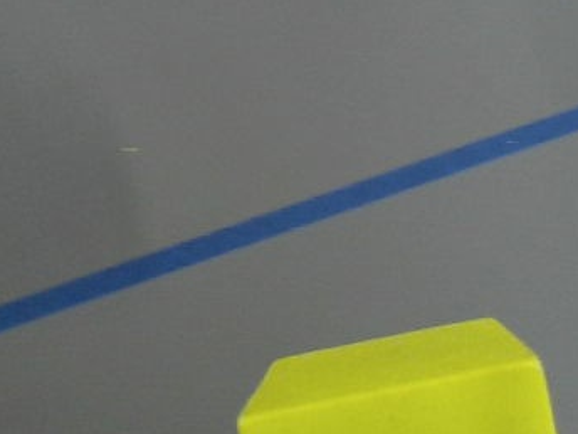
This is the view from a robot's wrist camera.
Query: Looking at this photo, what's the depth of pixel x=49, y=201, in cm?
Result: 30.9 cm
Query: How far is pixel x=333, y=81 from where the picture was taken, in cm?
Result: 31.4 cm
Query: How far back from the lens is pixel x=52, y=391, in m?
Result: 0.312 m
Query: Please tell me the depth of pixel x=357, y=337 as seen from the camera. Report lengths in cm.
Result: 31.8 cm
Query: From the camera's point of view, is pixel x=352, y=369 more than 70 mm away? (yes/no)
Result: Yes
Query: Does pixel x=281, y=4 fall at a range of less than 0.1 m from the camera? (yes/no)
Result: No
